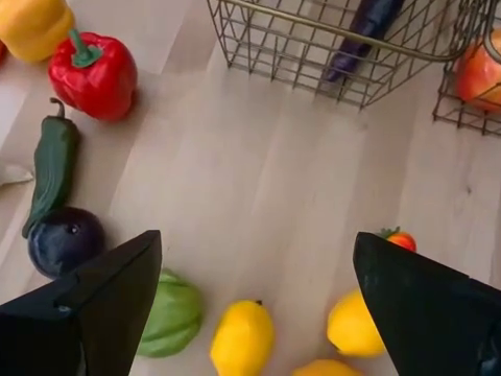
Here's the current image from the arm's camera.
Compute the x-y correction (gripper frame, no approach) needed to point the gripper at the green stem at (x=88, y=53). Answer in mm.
128 mm left, 69 mm up
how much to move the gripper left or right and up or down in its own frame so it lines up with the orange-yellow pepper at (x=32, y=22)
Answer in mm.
197 mm left, 100 mm up
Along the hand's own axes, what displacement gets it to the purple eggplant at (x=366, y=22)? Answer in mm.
142 mm right, 102 mm up, 292 mm forward
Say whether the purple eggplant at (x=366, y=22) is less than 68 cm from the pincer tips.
yes
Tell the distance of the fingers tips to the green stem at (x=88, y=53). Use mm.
approx. 268 mm
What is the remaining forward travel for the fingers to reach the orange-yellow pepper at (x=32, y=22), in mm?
approx. 272 mm
